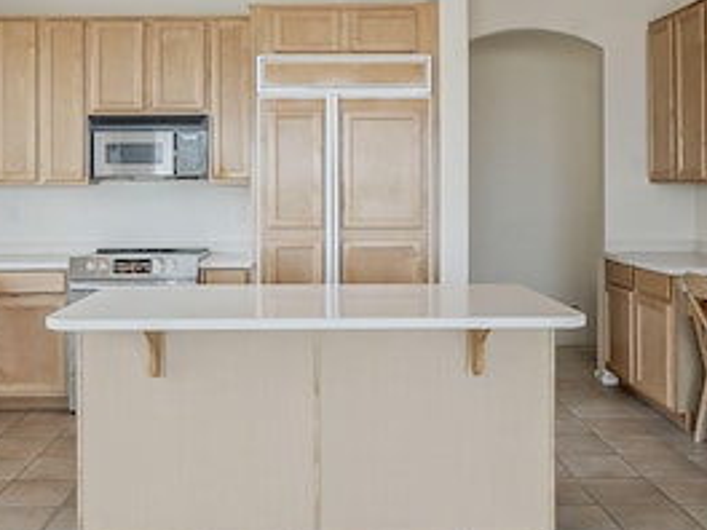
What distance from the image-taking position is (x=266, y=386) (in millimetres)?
3367

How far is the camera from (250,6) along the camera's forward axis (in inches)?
199

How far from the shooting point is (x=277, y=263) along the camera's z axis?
5016 mm

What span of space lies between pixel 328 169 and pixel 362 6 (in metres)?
0.98

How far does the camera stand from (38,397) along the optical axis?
5.21m

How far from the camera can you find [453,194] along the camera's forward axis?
4.97 metres

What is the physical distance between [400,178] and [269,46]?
108 centimetres

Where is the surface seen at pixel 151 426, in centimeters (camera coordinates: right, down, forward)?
(-77, 60, 335)

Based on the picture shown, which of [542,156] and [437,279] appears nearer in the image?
[437,279]

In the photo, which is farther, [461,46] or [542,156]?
[542,156]

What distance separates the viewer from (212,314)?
3098 mm

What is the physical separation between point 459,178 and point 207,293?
1.89m

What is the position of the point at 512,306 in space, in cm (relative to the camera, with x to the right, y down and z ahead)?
(60, 15, 335)

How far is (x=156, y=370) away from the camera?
10.8ft

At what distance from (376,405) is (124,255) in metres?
2.31

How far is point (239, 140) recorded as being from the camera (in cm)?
530

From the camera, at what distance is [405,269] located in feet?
16.6

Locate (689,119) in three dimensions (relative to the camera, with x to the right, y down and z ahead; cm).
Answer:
(200, -88, 519)

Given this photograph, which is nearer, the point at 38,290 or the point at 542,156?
the point at 38,290

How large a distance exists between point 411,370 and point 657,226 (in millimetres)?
3155

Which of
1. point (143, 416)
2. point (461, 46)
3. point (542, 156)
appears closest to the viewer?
point (143, 416)

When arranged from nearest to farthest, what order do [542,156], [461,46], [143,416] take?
[143,416], [461,46], [542,156]

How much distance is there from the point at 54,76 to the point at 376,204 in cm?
215
